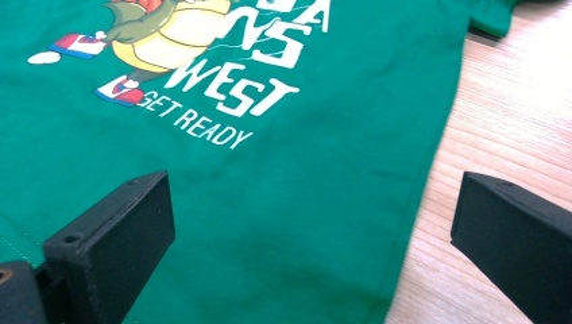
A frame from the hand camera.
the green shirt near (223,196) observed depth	0.129 m
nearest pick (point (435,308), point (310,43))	Point (435,308)
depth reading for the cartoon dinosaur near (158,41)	0.191 m
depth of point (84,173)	0.137 m
